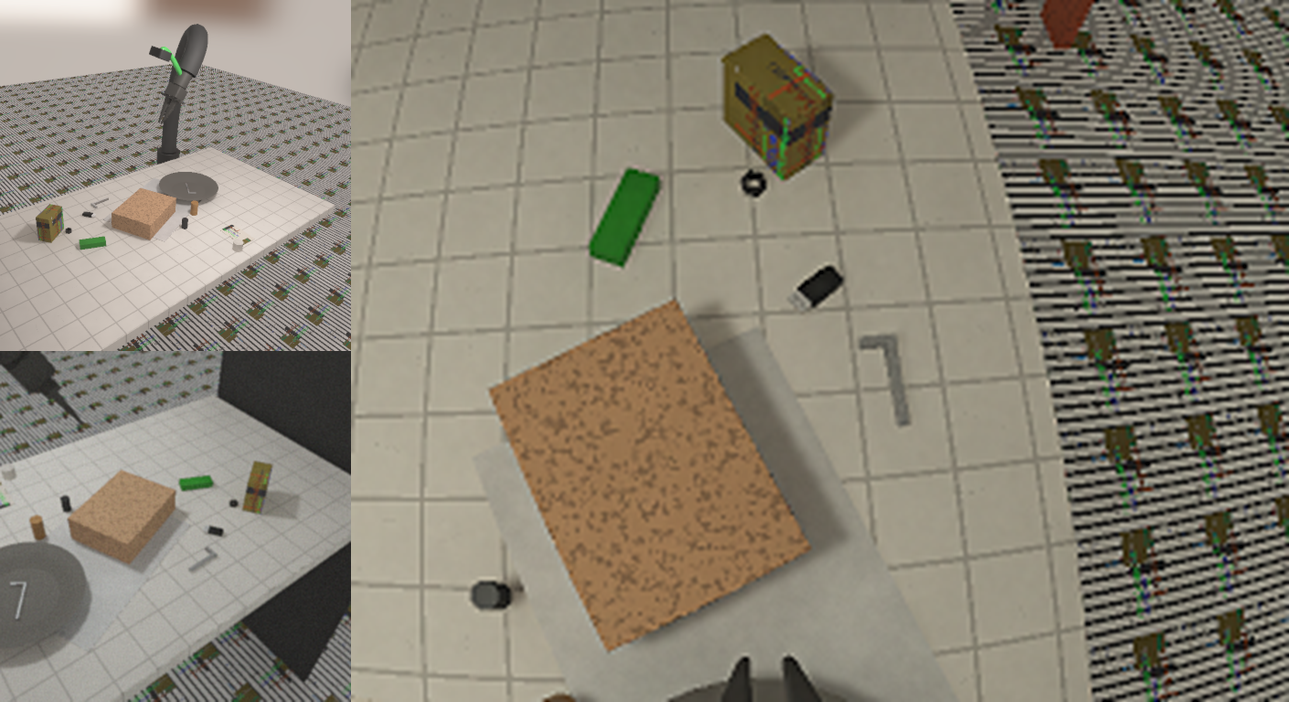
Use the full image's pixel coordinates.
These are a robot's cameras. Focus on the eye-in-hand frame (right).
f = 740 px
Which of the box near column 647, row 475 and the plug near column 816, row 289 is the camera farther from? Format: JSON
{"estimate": "plug"}
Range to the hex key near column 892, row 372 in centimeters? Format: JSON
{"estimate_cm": 46.2}
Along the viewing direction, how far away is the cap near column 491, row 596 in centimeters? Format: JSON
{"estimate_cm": 37.1}
